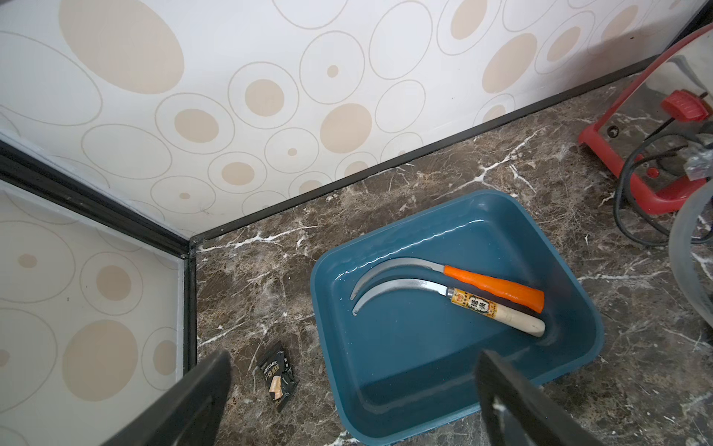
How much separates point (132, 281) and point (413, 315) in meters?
0.505

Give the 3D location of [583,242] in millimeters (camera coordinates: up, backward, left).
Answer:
(-32, -416, -384)

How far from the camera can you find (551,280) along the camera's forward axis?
36.4cm

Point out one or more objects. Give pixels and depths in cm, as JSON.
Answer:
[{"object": "small dark packet", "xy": [277, 380], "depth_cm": 38.6}, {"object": "printed label", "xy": [497, 311], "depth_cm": 37.0}, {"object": "teal storage tray", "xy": [404, 348], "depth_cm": 39.0}]

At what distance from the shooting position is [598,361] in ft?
1.141

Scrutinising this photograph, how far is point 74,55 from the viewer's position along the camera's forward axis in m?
0.278

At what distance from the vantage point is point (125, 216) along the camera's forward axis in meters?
0.446

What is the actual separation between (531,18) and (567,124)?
215 mm

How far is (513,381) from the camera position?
77 millimetres

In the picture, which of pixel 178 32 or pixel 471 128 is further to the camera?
pixel 471 128

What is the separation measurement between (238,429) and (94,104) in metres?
0.473

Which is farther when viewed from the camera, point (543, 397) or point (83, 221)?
point (83, 221)

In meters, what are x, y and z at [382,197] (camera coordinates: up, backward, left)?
(0.048, -0.516, -0.060)

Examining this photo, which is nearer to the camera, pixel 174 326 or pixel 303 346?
pixel 303 346

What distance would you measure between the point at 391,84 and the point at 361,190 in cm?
19.4

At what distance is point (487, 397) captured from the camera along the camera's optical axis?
0.089m

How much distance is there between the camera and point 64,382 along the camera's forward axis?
318 mm

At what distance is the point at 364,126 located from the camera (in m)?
0.492
